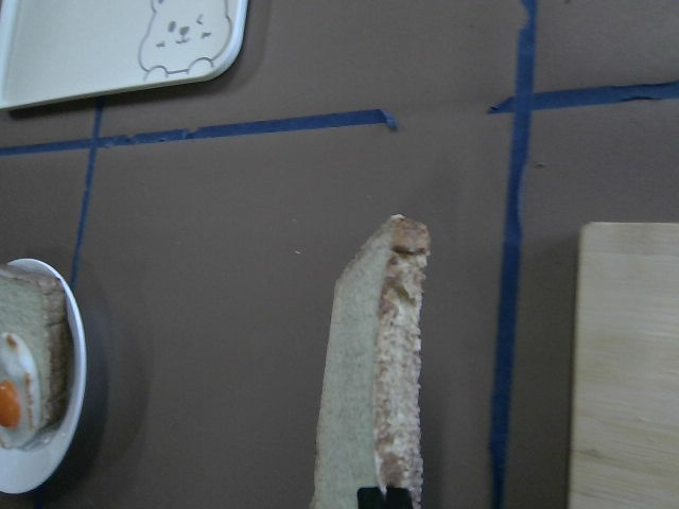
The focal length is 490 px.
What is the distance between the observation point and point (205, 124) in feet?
1.343

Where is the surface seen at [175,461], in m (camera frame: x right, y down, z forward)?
(-0.126, 0.159, 0.374)

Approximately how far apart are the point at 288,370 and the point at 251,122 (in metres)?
0.193

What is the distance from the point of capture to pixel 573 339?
25.3 cm

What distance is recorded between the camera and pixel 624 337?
0.767ft

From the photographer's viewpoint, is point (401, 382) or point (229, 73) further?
point (229, 73)

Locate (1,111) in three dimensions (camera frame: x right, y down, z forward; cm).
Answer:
(-40.3, -16.8, 58.0)

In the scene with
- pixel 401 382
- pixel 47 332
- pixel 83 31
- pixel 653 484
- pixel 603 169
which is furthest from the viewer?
pixel 83 31

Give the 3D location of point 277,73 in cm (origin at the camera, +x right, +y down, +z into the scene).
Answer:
(-4.9, -13.9, 37.9)

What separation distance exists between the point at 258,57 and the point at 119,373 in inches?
11.27

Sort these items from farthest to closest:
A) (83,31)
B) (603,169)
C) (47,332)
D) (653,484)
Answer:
(83,31) > (47,332) > (603,169) > (653,484)

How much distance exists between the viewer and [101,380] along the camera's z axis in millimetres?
424

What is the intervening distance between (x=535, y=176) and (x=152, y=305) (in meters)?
0.309

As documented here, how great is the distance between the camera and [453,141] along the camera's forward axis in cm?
30.3

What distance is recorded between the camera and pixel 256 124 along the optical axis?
38.3 centimetres

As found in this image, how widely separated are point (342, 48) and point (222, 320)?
22.0 centimetres

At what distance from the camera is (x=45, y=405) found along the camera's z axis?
409mm

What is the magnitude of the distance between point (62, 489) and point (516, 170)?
0.455m

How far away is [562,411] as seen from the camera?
0.826 ft

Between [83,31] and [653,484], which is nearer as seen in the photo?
[653,484]

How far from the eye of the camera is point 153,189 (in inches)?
16.83

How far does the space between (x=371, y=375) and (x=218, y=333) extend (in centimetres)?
24.1

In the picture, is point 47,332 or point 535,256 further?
point 47,332
